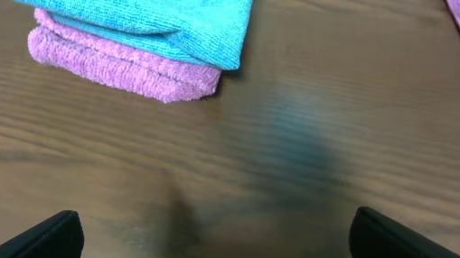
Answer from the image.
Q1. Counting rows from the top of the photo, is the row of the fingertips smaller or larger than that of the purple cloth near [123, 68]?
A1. The row number is larger for the fingertips.

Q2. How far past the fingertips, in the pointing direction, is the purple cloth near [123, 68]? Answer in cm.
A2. 13.8 cm or so.

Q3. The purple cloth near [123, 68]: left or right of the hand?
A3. For the purple cloth near [123, 68], it's left.

